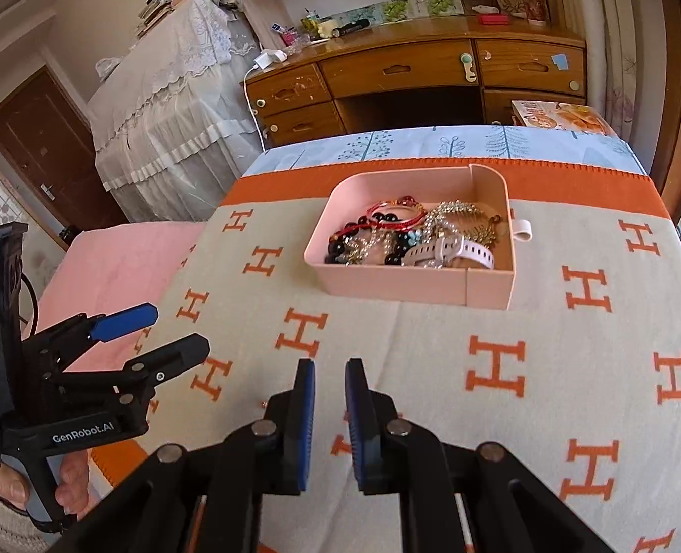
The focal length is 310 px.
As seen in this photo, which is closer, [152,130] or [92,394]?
[92,394]

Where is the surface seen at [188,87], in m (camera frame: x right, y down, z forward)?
(-0.626, -0.803, 0.998)

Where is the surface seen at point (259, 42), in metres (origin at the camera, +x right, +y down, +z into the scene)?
(-0.343, -1.035, 1.032)

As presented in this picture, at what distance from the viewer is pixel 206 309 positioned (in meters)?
0.347

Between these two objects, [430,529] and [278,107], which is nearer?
[430,529]

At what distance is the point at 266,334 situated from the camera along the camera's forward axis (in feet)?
0.966

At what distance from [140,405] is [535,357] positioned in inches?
9.97

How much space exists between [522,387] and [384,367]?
11.0cm

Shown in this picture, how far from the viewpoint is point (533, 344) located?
0.200m

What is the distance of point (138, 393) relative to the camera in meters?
0.115

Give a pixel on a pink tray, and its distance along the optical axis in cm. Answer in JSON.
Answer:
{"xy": [403, 287], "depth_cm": 24.9}

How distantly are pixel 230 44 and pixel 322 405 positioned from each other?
1.374m

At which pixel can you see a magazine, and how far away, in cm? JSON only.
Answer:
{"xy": [559, 117], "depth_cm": 50.8}

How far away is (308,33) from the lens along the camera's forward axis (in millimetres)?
1062

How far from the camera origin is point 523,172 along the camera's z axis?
30.7 cm

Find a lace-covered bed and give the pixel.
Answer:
(166, 91)

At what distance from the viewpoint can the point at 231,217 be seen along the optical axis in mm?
455

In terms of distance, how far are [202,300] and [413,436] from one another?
346 mm

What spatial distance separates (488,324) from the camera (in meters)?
0.225

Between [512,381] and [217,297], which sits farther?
[217,297]

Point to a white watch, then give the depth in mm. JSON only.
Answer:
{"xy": [453, 251], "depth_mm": 208}
